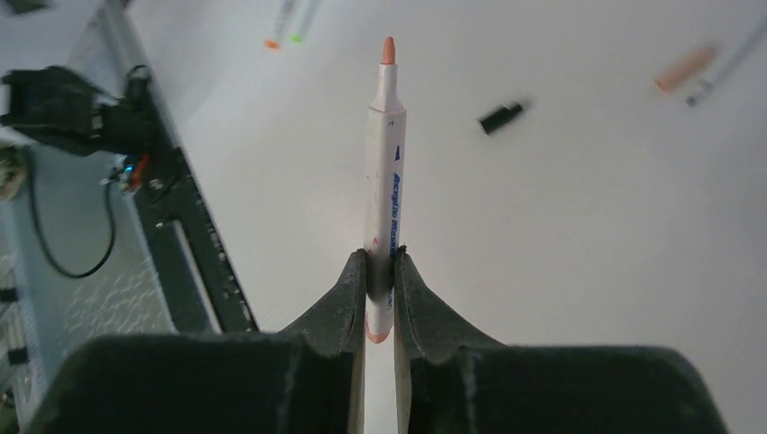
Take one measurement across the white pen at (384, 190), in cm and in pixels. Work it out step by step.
True size ~ 1.1 cm
Edge pixels: (366, 189), (401, 191)
Size in the image = sqrt((401 - 366)**2 + (191 - 189)**2) = 35 px
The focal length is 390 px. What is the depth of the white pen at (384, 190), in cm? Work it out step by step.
Distance from the camera = focal length * true size / size in the image = 390 * 1.1 / 35 = 12.3 cm
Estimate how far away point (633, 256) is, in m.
0.261
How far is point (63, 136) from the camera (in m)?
0.437
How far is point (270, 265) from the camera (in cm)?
42.1
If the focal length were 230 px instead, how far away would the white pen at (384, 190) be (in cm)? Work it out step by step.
Distance from the camera = focal length * true size / size in the image = 230 * 1.1 / 35 = 7.2 cm
